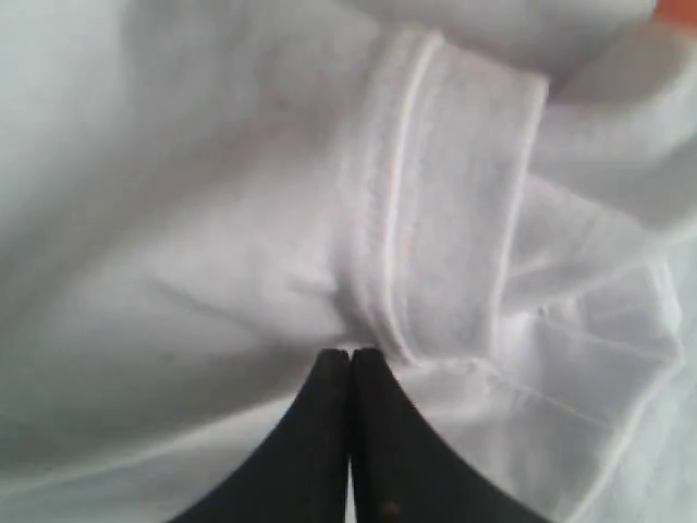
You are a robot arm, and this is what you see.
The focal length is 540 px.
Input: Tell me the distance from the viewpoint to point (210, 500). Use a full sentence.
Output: From the look of it, point (210, 500) is 65 mm from the camera.
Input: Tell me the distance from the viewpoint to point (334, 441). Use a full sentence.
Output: From the look of it, point (334, 441) is 81 mm from the camera.
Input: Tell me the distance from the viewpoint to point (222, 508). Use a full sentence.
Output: From the look of it, point (222, 508) is 63 mm from the camera.
